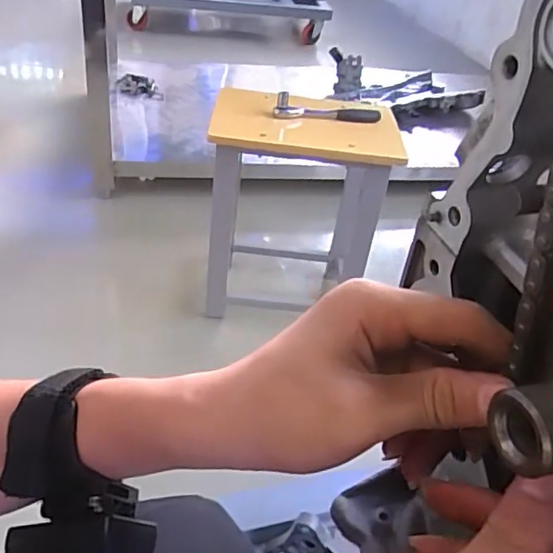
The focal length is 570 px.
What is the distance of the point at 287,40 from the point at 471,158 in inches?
105.74

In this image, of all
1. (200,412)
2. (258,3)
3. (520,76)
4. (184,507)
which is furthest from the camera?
(258,3)

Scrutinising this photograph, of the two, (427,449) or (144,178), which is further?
(144,178)

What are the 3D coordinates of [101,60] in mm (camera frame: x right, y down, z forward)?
(-673, -832, 2133)

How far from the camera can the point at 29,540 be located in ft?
0.917

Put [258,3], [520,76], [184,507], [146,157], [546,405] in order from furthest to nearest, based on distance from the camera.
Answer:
[258,3], [146,157], [184,507], [520,76], [546,405]

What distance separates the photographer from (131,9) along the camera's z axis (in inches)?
96.18

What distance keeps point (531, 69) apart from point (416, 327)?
10.2 centimetres

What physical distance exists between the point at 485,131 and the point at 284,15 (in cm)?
260.1

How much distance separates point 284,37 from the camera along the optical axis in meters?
2.698

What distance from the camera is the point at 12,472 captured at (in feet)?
0.831

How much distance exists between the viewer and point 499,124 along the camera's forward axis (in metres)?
0.222

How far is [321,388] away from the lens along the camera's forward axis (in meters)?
0.211

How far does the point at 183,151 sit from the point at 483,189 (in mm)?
1306

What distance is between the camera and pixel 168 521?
51.4cm

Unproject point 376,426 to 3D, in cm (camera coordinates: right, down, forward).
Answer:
(3.5, 5.3, 20.9)

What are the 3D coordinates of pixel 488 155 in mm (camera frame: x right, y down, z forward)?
(84, -49, 230)

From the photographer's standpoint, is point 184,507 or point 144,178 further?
point 144,178

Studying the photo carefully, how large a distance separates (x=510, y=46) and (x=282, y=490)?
0.617 metres

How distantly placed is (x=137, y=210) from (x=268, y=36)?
5.263 ft

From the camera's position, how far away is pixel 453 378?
0.710 ft

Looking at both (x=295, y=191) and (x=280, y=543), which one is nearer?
(x=280, y=543)

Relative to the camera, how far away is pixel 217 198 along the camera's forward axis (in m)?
1.513
